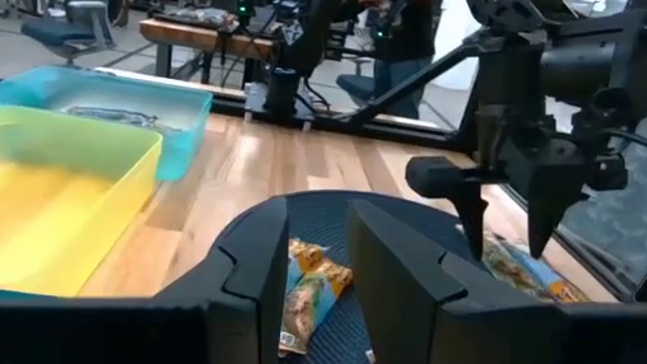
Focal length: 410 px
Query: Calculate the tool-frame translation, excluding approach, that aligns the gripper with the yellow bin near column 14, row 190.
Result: 30.2cm to the left and 13.6cm down
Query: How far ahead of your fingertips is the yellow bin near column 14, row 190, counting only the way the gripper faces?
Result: Around 29.5cm
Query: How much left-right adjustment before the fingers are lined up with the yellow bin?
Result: 30.2cm to the left
